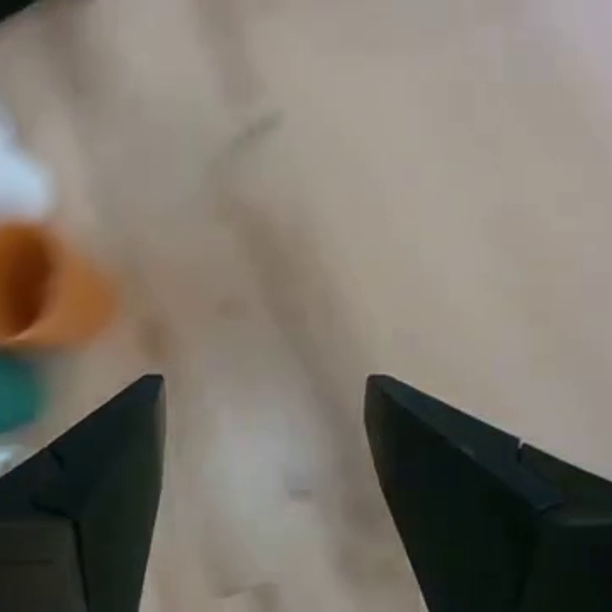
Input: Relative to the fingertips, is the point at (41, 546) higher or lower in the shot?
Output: lower
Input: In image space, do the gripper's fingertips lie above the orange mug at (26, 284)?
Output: nope
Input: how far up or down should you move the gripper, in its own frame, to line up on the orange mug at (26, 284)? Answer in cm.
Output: down by 8.5
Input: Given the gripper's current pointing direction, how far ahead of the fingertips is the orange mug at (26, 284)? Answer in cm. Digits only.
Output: 32.2
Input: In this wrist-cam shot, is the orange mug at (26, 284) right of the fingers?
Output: nope
